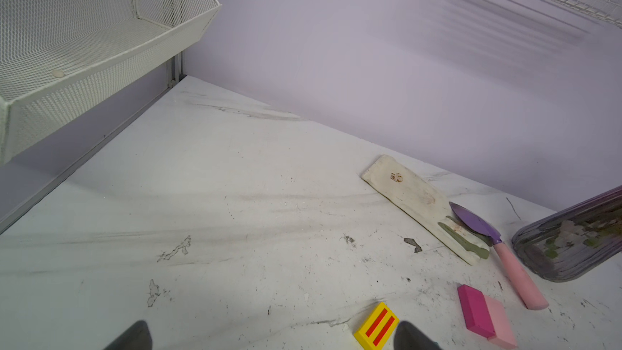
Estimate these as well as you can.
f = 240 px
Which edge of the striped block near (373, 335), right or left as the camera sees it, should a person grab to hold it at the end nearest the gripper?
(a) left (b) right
a

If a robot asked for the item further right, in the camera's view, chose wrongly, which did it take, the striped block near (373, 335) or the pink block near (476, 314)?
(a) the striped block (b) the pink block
a

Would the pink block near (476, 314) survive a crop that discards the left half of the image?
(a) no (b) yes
b

